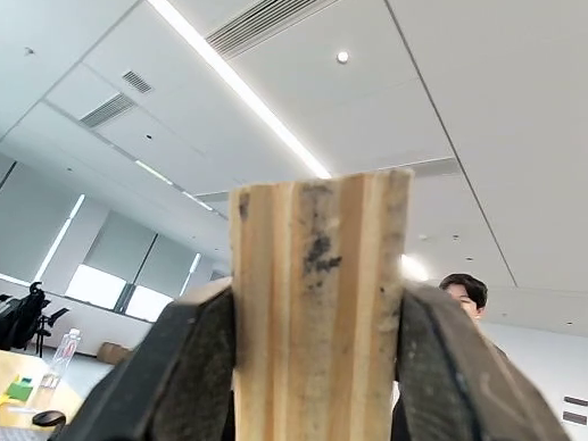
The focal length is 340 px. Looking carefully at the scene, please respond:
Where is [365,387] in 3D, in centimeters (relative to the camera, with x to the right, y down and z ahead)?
(1.8, 4.1, 8.1)

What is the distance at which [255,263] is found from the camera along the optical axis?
8.3cm

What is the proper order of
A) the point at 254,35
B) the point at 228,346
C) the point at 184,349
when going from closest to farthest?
the point at 184,349
the point at 228,346
the point at 254,35

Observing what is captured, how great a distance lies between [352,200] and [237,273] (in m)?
0.033

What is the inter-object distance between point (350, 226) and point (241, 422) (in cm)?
6.2

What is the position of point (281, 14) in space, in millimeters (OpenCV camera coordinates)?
(-54, -929, 1672)

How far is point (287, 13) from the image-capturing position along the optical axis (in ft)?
5.436

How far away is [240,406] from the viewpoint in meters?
0.090

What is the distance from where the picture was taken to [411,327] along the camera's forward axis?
75 mm

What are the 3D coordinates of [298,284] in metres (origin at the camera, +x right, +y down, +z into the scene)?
(0.001, 0.015, 0.081)

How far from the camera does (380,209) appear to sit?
76 mm

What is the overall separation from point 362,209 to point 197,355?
46mm

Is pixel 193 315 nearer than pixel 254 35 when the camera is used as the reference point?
Yes

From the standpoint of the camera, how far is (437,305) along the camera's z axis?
2.79 inches

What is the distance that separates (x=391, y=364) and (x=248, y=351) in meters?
0.036

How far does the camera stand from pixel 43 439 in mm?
802

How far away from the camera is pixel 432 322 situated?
0.066m

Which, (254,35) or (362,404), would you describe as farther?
(254,35)

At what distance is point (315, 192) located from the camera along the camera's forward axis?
3.12 inches

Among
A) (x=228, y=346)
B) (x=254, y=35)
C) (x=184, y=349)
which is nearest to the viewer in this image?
(x=184, y=349)

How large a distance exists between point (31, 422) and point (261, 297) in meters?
1.156
